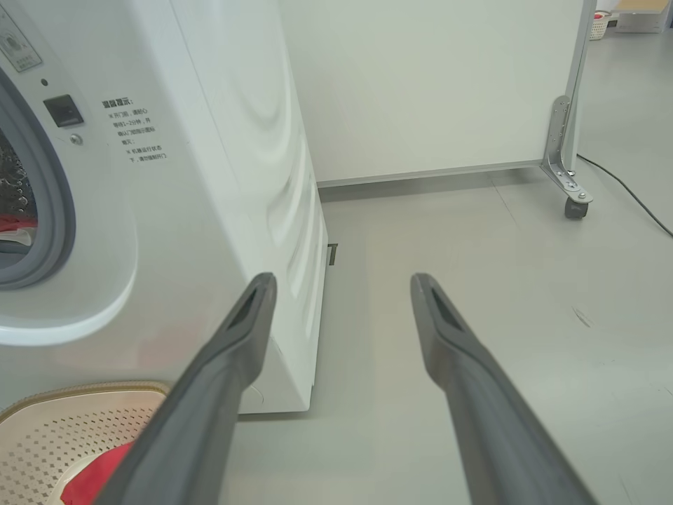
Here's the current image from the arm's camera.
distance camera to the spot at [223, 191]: 0.27 m
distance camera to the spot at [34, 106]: 0.23 m
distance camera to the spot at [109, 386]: 0.39 m
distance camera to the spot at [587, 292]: 0.57 m
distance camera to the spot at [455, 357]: 0.08 m
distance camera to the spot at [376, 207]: 0.89 m
